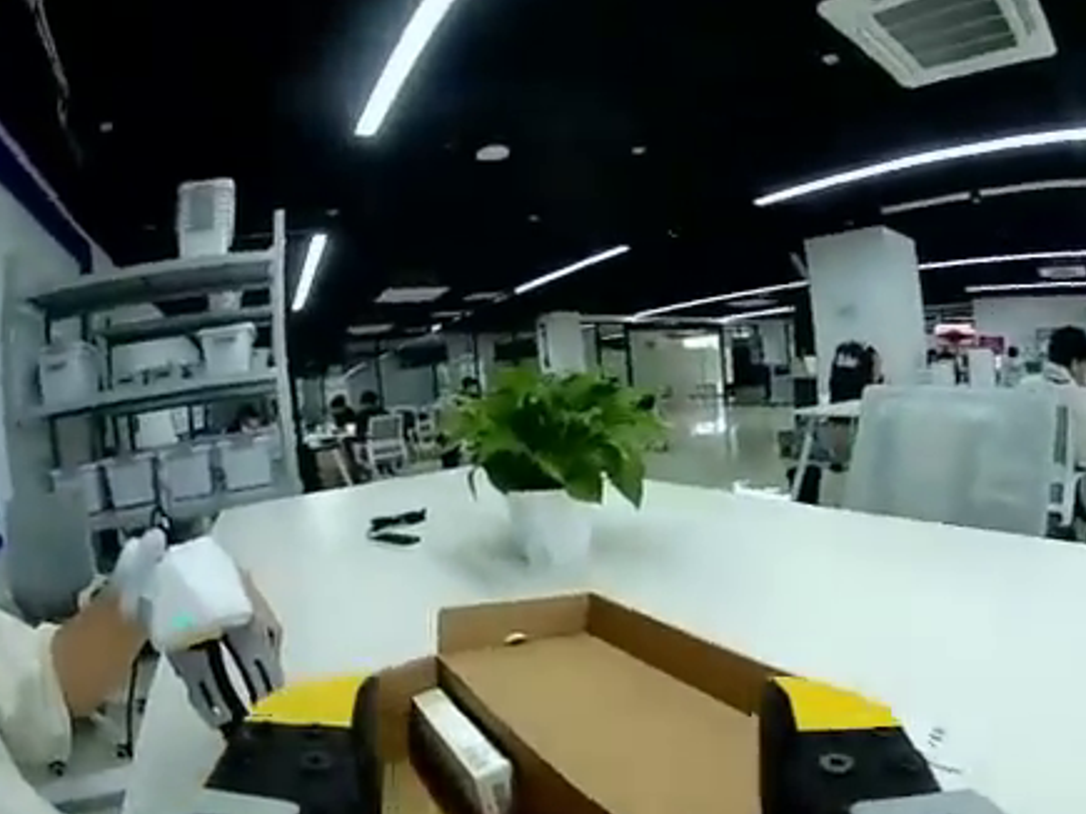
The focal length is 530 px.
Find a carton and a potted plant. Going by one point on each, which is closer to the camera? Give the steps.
Carton: pixel (615, 700), depth ≈ 33.8 cm
Potted plant: pixel (547, 438), depth ≈ 80.5 cm
Depths: 33.8 < 80.5
Closer to the camera: carton
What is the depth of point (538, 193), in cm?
372.8
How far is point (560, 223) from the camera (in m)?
4.33
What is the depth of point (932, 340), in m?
4.29
